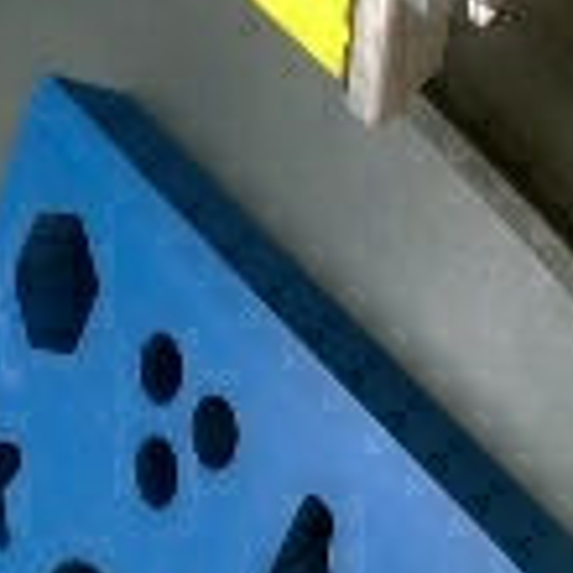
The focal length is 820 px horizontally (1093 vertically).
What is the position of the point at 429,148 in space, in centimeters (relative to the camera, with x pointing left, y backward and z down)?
(-5.0, -28.6, -3.7)

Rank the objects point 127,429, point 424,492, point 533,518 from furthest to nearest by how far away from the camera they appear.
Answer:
point 127,429 > point 533,518 > point 424,492

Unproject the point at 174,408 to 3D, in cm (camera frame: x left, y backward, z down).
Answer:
(3.8, -27.9, 3.0)

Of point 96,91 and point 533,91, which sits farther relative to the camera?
point 96,91

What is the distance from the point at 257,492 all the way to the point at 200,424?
0.029 metres

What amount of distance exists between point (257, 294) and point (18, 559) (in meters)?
0.129

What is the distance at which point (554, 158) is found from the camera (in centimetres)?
25.9

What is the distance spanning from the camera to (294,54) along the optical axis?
0.311 m

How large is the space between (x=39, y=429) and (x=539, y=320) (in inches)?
7.17

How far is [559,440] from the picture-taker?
0.268 metres

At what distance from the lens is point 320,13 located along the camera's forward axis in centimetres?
13.9

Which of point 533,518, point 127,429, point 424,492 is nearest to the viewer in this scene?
point 424,492

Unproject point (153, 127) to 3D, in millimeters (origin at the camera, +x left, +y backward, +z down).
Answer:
(55, -334, -50)

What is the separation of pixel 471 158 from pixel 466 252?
0.062 metres

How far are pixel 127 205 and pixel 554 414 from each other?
6.01 inches

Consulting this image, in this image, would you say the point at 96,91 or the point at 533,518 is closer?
the point at 533,518

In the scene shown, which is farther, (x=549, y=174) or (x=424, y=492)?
(x=549, y=174)

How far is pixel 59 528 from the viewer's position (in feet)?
1.000

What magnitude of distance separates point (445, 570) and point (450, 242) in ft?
0.282

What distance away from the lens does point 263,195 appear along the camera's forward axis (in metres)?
0.319

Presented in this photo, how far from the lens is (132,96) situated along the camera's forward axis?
350 millimetres

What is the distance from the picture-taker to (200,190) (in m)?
0.309

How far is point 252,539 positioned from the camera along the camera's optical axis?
265 mm
